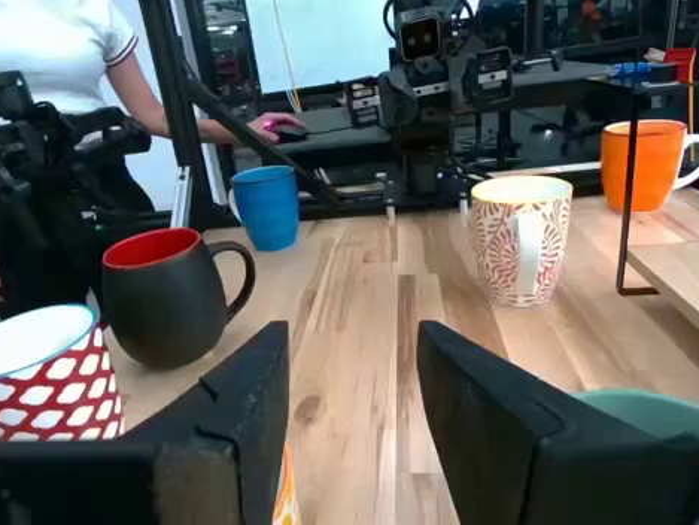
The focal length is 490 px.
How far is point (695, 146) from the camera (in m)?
0.611
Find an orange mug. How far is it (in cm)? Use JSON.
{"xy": [665, 139], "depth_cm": 56.2}
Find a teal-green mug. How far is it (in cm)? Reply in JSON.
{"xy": [668, 418], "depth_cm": 19.1}
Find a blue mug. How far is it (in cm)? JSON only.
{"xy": [264, 196], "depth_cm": 64.8}
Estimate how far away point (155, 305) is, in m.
0.389
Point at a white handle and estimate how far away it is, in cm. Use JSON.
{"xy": [695, 137], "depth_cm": 57.7}
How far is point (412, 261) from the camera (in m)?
0.578
